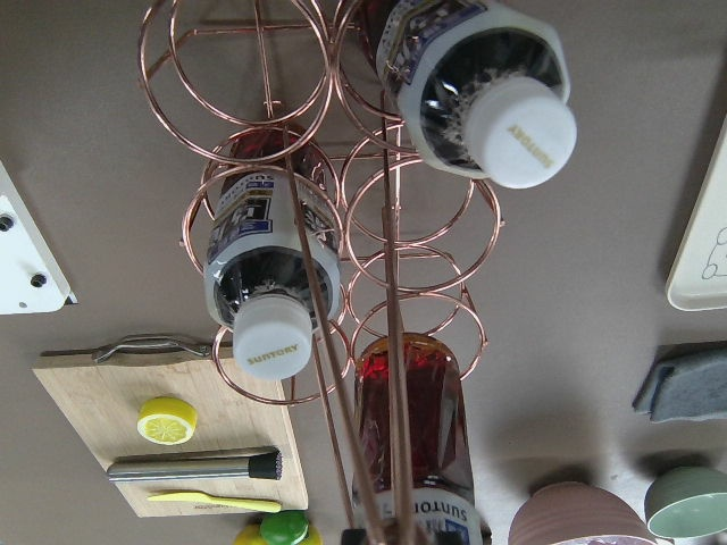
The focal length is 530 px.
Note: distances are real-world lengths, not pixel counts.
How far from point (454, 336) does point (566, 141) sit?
355 millimetres

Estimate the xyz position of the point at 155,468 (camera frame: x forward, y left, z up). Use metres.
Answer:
(0.609, 0.241, -0.222)

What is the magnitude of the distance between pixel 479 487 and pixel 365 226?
476mm

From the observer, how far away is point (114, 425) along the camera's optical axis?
1.892 ft

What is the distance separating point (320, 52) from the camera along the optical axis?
0.345m

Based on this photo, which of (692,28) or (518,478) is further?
(518,478)

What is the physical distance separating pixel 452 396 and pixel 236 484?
458 millimetres

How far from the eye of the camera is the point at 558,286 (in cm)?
48.8

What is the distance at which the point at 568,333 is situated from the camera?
0.530 m

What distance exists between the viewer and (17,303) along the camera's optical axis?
46.1 cm

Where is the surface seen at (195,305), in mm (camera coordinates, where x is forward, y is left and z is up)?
(487, 155, -28)

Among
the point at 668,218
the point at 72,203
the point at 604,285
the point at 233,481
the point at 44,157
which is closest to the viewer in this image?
the point at 44,157

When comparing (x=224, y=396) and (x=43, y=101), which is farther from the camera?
(x=224, y=396)

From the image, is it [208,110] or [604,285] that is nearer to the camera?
[208,110]

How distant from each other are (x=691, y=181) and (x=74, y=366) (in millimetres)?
573

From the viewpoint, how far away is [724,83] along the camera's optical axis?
1.201 feet

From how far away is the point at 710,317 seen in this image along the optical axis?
521mm

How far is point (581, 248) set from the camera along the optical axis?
459 millimetres

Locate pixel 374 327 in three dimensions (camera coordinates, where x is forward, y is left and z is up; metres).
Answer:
(0.513, -0.010, -0.050)

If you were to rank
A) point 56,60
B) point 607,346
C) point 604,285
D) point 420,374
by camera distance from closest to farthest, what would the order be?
1. point 420,374
2. point 56,60
3. point 604,285
4. point 607,346

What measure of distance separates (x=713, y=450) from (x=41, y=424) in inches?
32.73

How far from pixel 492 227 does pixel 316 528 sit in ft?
1.898

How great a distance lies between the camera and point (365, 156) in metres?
0.392
